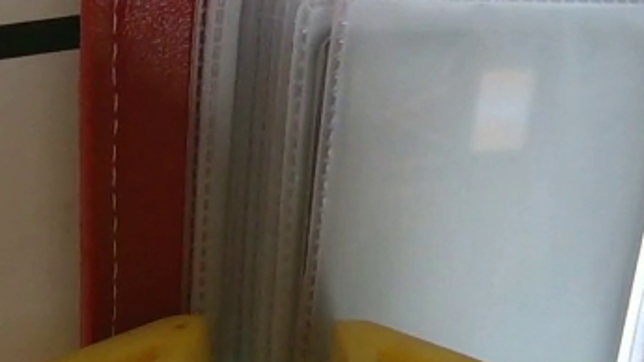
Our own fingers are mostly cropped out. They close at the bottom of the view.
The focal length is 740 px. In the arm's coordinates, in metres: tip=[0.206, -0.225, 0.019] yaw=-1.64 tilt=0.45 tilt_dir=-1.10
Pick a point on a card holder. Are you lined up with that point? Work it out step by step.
Card holder: pixel (142, 118)
Where the gripper would land: (270, 353)
Offset right in the picture ≈ -0.014 m
Offset up in the picture ≈ 0.031 m
Picture right, in the arm's axes = (cos(yaw), sin(yaw)) = (cos(-1.64), sin(-1.64)) = (-0.069, -0.998)
Picture up, in the arm's axes = (-sin(yaw), cos(yaw)) = (0.998, -0.069)
Move = offset right × picture right + offset up × picture up = -0.014 × (-0.069, -0.998) + 0.031 × (0.998, -0.069) = (0.032, 0.012) m
Goal = tip + move = (0.206, -0.225) + (0.032, 0.012) = (0.238, -0.213) m
Length of the move = √(0.032² + 0.012²) = 0.034 m
Lined up (within 0.02 m)? 0.034 ≥ 0.02, so no
